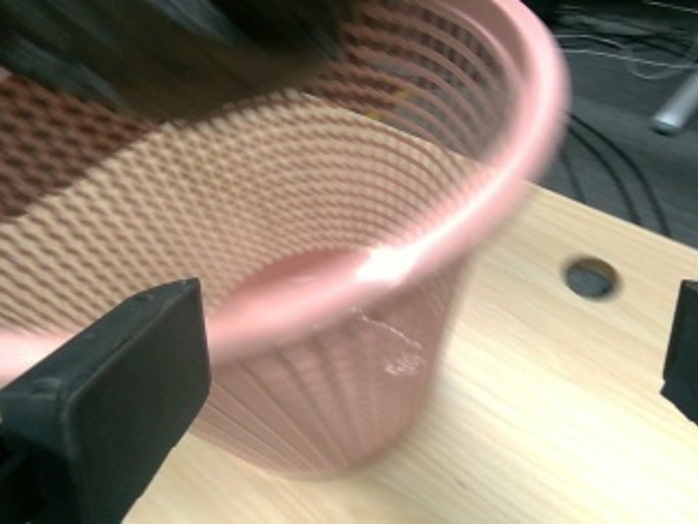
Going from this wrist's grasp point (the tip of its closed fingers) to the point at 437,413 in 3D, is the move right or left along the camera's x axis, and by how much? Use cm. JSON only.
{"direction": "right", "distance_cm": 4.7}

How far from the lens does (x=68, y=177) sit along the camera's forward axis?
25.5 cm

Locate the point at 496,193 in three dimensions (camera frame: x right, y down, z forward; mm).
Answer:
(44, -21, 139)

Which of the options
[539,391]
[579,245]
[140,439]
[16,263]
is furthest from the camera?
[579,245]

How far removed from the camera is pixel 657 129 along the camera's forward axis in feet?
4.844

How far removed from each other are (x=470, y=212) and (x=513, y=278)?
0.306m

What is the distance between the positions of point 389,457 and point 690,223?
4.253ft

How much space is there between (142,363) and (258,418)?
13.3 cm

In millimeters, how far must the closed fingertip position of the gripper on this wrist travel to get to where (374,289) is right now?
23

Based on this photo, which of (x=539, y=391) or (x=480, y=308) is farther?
(x=480, y=308)

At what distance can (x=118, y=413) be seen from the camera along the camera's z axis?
2.53 inches

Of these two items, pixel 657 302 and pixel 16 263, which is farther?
pixel 657 302

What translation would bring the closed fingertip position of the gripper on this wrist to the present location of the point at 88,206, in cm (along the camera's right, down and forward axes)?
(-15.6, -3.6, 15.2)

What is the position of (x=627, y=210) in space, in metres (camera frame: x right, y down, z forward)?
(0.794, -0.147, 1.282)

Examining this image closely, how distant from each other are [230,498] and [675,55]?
217.3 centimetres

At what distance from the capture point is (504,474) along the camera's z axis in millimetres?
316

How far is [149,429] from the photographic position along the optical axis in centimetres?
7.2

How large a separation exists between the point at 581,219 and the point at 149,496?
43.9cm

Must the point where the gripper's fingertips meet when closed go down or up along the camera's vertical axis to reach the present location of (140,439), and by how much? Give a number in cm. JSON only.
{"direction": "down", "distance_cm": 1.9}

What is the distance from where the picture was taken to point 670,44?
1780 mm

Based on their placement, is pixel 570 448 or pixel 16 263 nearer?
pixel 16 263

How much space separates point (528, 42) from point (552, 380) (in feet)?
0.868

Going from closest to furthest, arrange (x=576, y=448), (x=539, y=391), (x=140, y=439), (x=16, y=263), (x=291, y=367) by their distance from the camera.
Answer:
1. (x=140, y=439)
2. (x=291, y=367)
3. (x=16, y=263)
4. (x=576, y=448)
5. (x=539, y=391)

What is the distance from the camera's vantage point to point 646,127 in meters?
1.492

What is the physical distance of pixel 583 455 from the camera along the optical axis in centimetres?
31.6

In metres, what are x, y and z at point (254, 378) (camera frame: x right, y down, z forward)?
(-0.030, 0.038, 0.157)

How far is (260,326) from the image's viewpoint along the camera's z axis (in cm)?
12.7
